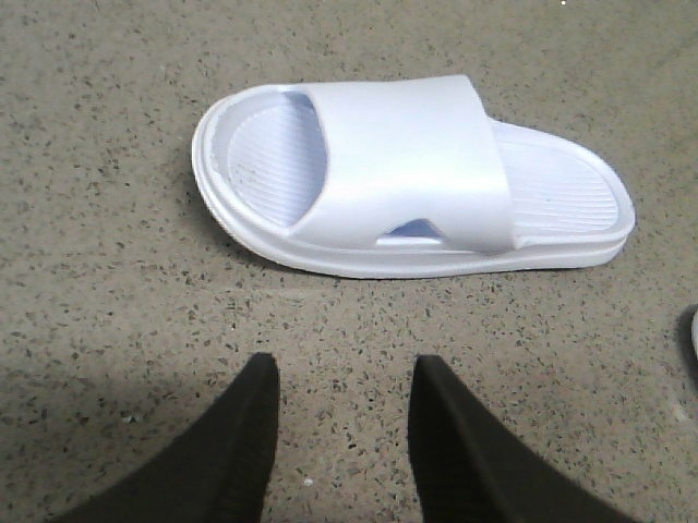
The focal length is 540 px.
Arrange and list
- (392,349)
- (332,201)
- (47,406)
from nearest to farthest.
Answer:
(47,406) → (332,201) → (392,349)

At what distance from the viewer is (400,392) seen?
224 mm

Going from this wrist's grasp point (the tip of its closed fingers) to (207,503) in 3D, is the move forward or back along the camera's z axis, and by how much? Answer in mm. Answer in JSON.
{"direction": "back", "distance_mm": 53}

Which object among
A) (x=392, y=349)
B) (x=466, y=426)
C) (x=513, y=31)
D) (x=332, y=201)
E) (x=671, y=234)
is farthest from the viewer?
(x=513, y=31)

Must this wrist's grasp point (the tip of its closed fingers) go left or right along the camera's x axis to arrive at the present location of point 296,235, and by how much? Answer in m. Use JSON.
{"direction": "left", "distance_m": 0.020}

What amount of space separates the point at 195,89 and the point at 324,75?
0.076 m

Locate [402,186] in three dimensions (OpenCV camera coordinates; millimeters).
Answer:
(21, -21, 215)

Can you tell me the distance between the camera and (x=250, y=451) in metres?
0.075

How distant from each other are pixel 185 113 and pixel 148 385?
127mm

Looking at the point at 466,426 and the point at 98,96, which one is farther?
the point at 98,96

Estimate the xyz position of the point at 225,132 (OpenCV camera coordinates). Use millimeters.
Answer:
(-51, -44, 219)

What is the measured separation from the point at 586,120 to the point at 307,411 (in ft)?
0.997

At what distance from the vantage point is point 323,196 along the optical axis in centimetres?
20.7

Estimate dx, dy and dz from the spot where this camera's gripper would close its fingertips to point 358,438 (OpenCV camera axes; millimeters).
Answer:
(4, 43, 91)

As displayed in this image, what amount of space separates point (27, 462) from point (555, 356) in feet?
0.734

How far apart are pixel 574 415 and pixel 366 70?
0.217m

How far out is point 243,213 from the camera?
0.657ft

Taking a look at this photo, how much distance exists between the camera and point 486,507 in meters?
0.066

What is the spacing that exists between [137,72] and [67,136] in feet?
0.165

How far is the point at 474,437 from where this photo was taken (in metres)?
0.082

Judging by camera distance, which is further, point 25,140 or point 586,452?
point 586,452

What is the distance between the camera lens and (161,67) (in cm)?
26.1

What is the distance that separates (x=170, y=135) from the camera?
0.798 feet

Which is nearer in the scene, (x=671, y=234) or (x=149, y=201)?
(x=149, y=201)

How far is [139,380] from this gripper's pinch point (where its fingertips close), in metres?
0.102

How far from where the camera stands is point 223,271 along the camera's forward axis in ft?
0.721

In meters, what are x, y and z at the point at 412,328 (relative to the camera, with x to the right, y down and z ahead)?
(0.028, 0.040, 0.242)
